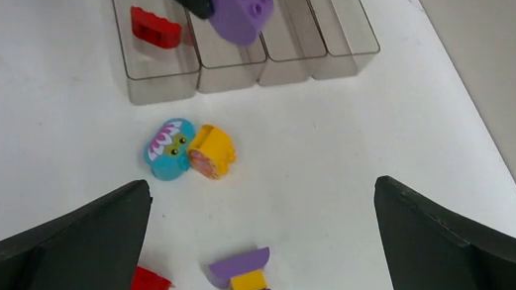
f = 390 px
Which side of the yellow brick located at 250,282 would I tap, left or right as seen in the image, to move it farther from the red lego located at 151,29?
Left
Turning the image 90 degrees counterclockwise, in which half would the red lego located at 151,29 land, top or bottom?
Bottom
